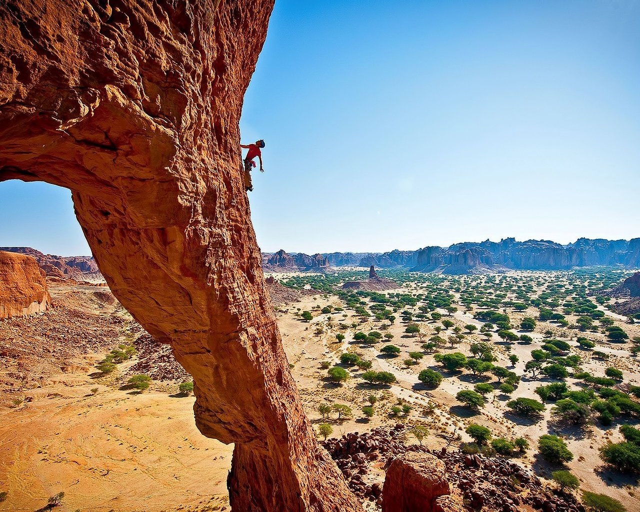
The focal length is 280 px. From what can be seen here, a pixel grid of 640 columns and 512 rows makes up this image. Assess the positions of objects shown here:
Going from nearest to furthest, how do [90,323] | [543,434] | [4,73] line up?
1. [4,73]
2. [543,434]
3. [90,323]

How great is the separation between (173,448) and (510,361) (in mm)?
50921

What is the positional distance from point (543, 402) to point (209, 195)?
45.6 meters

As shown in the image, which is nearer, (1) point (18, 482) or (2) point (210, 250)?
(2) point (210, 250)

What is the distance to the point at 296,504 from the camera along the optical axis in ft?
30.5

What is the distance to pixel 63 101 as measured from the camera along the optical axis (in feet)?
12.1

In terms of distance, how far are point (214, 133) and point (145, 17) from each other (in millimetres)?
2580

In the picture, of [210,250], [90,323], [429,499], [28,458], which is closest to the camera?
[210,250]

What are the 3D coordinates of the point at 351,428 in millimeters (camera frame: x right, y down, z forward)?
(2977, 16151, 26406)

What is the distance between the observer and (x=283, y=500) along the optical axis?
31.7ft

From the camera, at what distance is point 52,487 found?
1642 centimetres

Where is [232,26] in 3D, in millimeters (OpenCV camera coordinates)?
(-2226, -5816, 7145)

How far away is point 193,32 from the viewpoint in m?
5.72

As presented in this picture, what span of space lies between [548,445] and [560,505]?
407 inches

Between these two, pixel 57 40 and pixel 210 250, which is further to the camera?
pixel 210 250

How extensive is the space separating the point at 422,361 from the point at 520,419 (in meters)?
17.0

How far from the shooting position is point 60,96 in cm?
366

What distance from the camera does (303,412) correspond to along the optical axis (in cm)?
1063

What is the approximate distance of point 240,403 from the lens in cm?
874

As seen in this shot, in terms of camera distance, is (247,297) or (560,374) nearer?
(247,297)

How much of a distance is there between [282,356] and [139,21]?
9012mm

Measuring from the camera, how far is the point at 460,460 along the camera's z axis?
1933cm

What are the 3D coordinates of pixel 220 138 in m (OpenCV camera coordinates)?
(-2.61, -3.07, 7.38)
